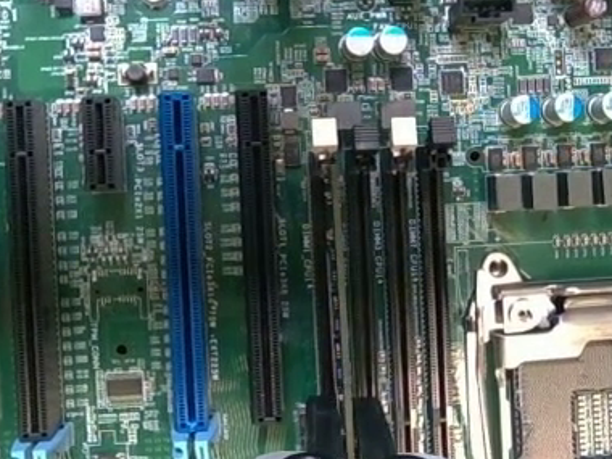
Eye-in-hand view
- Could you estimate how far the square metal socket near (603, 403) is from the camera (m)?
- 0.189 meters
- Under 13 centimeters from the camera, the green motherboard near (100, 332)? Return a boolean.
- false
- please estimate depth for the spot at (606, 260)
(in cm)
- 18.8 centimeters
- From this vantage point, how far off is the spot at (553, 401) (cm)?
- 18.7 centimeters
